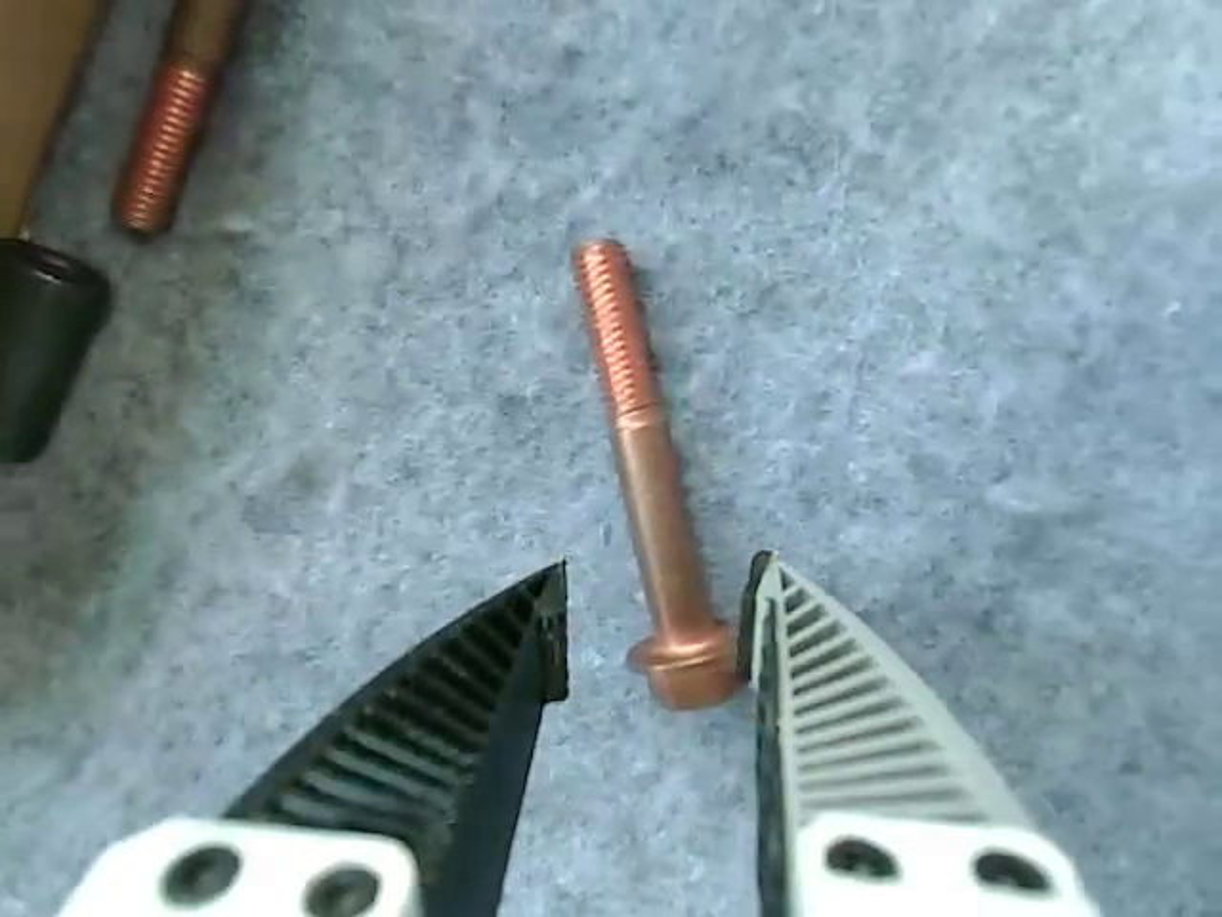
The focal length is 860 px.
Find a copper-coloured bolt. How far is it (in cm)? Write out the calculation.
Pixel: (646, 478)
Edges: (629, 259), (690, 708)
Apparent size = √((690 − 629)² + (708 − 259)²) = 453 px
Real size ≈ 7.4 cm
Depth = focal length × real size / apparent size = 860 × 7.4 / 453 = 14.0 cm
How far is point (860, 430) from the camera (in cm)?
14.0
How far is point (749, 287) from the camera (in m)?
0.138
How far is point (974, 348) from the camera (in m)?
0.136
